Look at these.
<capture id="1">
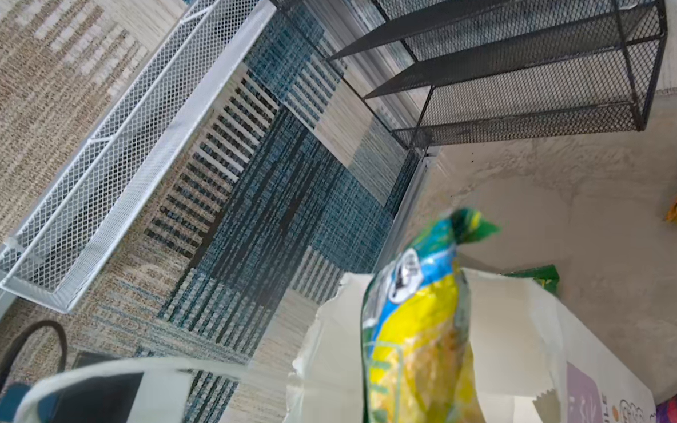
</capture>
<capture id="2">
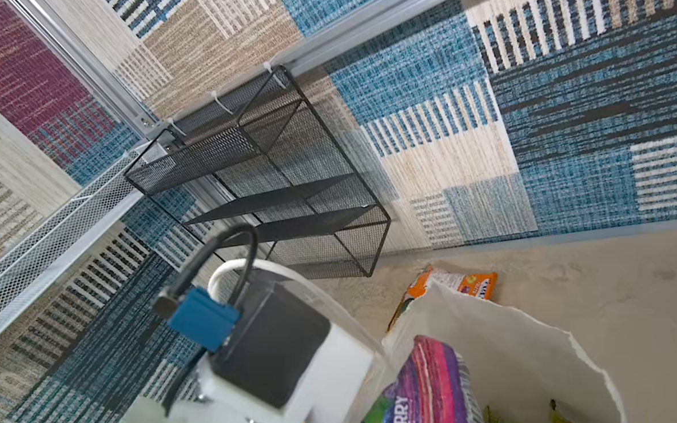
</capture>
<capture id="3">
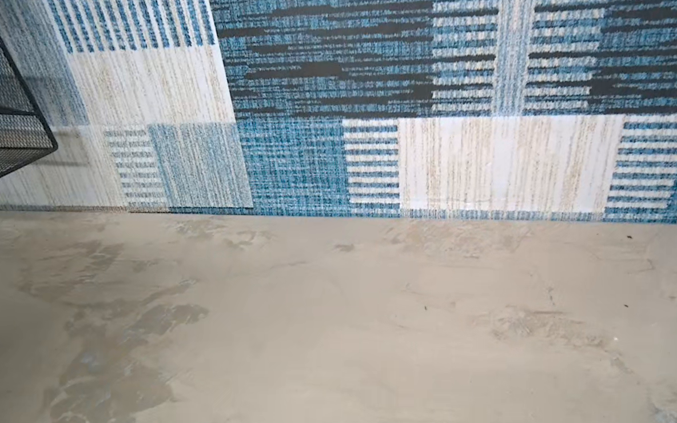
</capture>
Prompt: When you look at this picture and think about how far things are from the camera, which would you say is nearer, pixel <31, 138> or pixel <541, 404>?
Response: pixel <541, 404>

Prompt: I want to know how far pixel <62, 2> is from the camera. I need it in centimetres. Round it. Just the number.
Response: 53

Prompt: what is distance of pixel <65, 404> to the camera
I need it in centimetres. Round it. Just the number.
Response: 29

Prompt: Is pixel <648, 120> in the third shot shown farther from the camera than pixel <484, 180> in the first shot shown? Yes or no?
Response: no

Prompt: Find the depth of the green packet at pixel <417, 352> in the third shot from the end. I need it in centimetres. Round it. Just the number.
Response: 8

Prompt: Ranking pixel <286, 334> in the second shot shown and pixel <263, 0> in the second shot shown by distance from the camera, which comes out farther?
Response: pixel <263, 0> in the second shot shown

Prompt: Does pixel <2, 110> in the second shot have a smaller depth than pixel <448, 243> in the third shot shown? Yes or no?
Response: no

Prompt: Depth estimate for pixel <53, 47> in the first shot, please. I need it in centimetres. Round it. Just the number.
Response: 44

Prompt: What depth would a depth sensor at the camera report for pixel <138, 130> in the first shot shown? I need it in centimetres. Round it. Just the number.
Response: 43

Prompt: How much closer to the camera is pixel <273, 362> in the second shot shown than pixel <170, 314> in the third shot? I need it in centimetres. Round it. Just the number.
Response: 25

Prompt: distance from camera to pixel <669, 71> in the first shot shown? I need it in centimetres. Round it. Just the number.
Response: 44

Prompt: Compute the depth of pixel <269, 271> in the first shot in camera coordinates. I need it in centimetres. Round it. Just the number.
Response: 58

